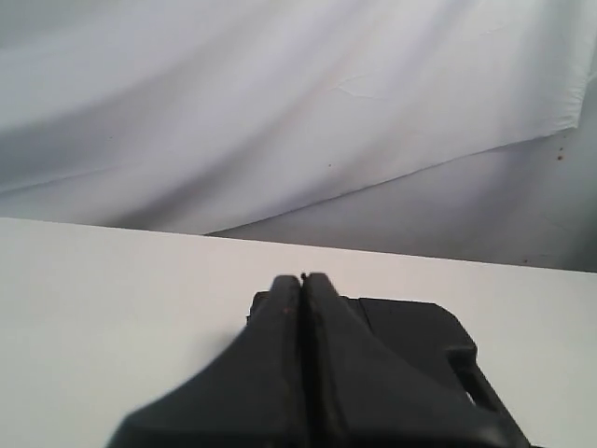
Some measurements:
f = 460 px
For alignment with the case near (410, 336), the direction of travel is right.
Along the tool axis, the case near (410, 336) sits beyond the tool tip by 26.6 cm.
